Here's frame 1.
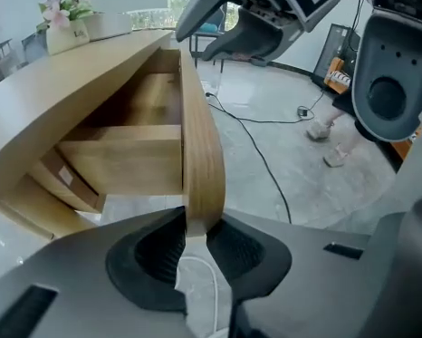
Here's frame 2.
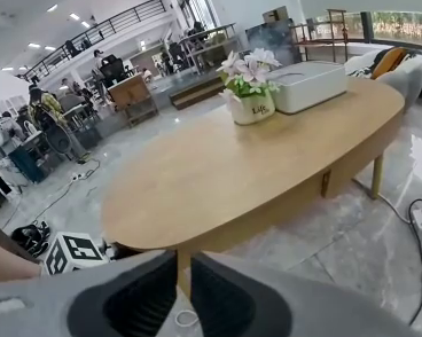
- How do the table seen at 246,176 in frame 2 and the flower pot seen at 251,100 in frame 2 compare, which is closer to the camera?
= table
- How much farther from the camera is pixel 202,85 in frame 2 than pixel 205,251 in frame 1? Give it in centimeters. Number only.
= 245.2
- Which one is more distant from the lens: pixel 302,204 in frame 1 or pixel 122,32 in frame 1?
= pixel 302,204 in frame 1
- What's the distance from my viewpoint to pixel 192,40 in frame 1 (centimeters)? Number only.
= 141.6
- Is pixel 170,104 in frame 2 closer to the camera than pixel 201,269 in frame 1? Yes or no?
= No.
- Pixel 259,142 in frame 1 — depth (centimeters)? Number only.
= 72.2
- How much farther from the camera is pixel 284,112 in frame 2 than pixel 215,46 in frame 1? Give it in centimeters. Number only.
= 33.8
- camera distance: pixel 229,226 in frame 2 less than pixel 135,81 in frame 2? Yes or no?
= Yes.
